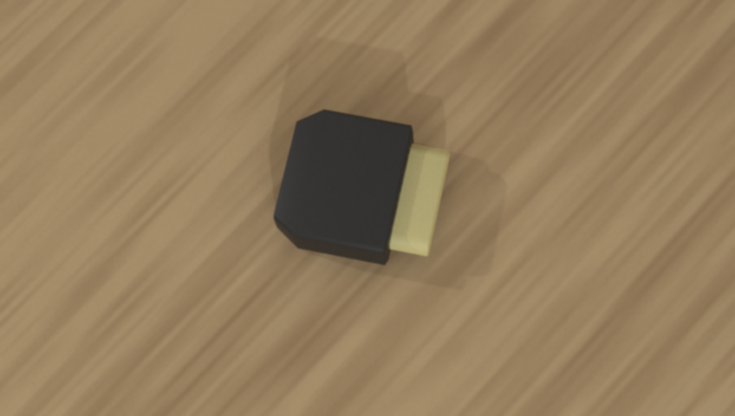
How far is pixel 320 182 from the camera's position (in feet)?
1.246

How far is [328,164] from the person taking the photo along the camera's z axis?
381 mm

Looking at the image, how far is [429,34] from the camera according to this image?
0.404m

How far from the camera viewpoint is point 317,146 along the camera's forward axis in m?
0.383

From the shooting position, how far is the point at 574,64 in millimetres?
399

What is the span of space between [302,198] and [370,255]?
21 mm

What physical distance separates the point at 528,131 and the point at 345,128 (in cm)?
4.6

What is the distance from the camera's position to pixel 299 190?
38.0 cm

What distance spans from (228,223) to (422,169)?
0.164 ft

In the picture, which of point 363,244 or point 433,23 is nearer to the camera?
point 363,244

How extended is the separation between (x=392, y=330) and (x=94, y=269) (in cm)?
7.5

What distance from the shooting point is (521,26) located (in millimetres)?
403

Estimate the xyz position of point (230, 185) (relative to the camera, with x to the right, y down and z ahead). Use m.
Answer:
(-0.034, -0.006, 0.394)

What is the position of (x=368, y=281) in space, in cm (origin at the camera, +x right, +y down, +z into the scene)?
(0.0, 1.8, 38.4)

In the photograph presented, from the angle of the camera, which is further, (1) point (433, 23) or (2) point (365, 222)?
(1) point (433, 23)

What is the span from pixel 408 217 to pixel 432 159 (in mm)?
16

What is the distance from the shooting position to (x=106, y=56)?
407mm

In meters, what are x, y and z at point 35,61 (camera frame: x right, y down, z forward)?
(-0.085, -0.038, 0.407)

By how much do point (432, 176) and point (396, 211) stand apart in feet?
0.040

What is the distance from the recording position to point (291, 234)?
377 millimetres
